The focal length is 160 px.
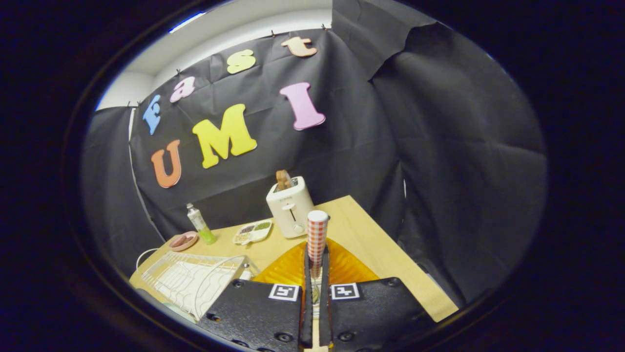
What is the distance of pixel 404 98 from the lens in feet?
1.689

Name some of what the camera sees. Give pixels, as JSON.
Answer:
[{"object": "ribbed orange plate", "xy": [349, 266]}]

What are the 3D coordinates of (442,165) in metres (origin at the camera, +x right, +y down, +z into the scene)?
(0.477, -0.062, 0.452)

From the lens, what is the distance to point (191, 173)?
2.330ft

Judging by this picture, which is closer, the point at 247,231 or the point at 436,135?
the point at 436,135

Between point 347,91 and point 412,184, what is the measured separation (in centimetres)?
66.8

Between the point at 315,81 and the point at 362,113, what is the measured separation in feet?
1.088

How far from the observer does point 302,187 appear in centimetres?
42.9

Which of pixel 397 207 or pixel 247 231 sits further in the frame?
pixel 397 207

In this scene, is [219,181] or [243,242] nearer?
[243,242]

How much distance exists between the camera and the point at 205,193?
2.435ft

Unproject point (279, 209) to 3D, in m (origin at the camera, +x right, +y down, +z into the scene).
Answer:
(-0.105, 0.099, 0.427)

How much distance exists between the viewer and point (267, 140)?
2.465 feet

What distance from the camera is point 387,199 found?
2.709 feet

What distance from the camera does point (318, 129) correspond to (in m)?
0.756

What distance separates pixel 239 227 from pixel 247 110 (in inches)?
27.28

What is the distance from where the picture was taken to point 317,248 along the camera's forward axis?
3.91 inches

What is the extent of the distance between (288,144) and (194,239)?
741 mm
